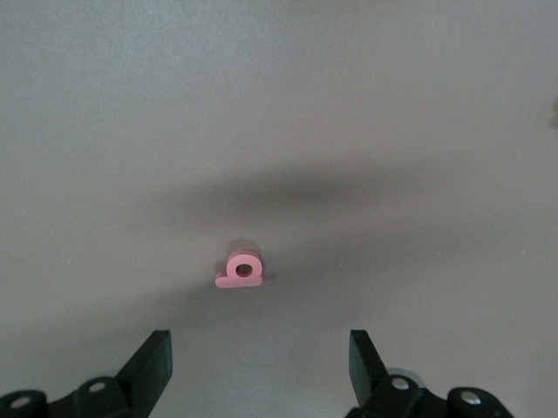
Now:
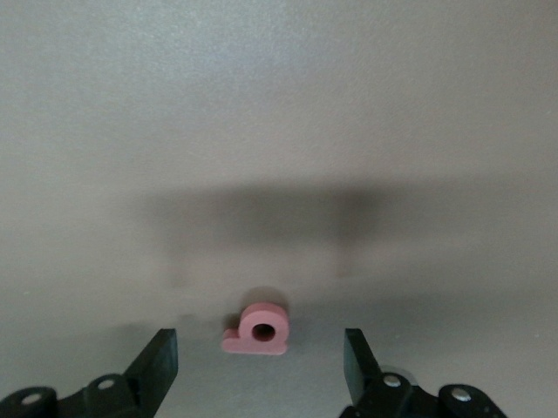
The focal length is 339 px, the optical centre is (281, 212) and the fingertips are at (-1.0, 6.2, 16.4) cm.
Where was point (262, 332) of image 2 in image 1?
[243, 270]
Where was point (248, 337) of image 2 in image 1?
[233, 275]
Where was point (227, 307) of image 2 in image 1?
[217, 256]
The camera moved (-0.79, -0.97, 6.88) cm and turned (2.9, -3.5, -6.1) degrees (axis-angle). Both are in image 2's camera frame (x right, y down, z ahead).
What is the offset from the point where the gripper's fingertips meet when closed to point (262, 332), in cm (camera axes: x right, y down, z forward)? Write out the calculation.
Same point in image 1: (243, 270)
Lens distortion: small
With the camera's turn undone = (243, 270) rotated by (-2.9, 3.5, 6.1) degrees = (257, 284)
Shift in y = 284 - 332 = -48 px
Pixels from centre = 284 - 212 = 72 px
Depth = (focal length * move down - pixels from centre * move ahead) / shift = (339 * (-0.97) - 72 * 6.88) / (-48) = (-328.83 - 495.36) / (-48) = -824.19 / (-48) = 17.2 cm
Right of the camera = (x - centre x) * depth / focal length = (262 - 281) * 17.2 / 339 = -1.0 cm
Down from the camera = (y - centre y) * depth / focal length = (332 - 212) * 17.2 / 339 = 6.1 cm
From the fingertips = (right, down, depth) - fingertips = (-1.0, 6.1, 17.2) - (-1.0, 6.2, 16.4) = (0.0, -0.1, 0.8) cm
Would closing now pinch that exact spot? maybe
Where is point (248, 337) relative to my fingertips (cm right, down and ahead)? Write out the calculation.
Same point in image 1: (233, 275)
Lens distortion: small
With the camera's turn undone = (233, 275) rotated by (-2.9, 3.5, 6.1) degrees = (246, 288)
Shift in y = 288 - 337 = -49 px
Pixels from centre = 288 - 212 = 76 px
Depth = (focal length * move down - pixels from centre * move ahead) / shift = (339 * (-0.97) - 76 * 6.88) / (-49) = (-328.83 - 522.88) / (-49) = -851.71 / (-49) = 17.4 cm
Right of the camera = (x - centre x) * depth / focal length = (248 - 281) * 17.4 / 339 = -1.7 cm
Down from the camera = (y - centre y) * depth / focal length = (337 - 212) * 17.4 / 339 = 6.4 cm
From the fingertips = (right, down, depth) - fingertips = (-1.7, 6.4, 17.4) - (-1.0, 6.2, 16.4) = (-0.7, 0.2, 1.0) cm
Would closing now pinch that exact spot? maybe
